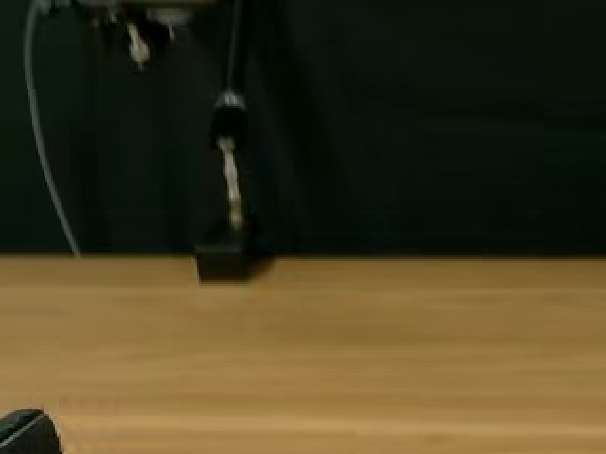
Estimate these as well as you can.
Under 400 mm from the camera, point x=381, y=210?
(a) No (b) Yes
a
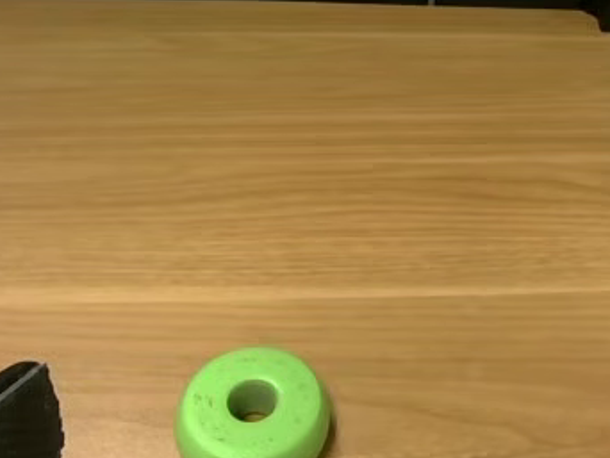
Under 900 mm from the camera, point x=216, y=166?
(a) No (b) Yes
b
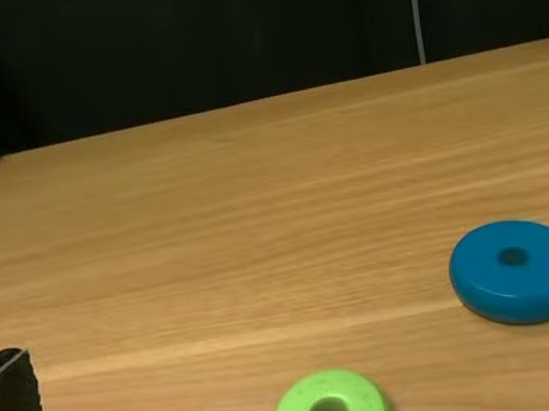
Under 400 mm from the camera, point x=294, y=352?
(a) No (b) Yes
b
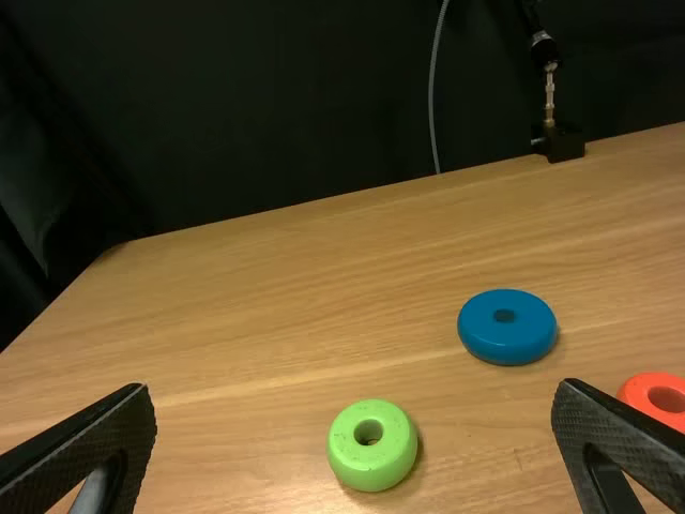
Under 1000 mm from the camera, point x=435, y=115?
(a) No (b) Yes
b
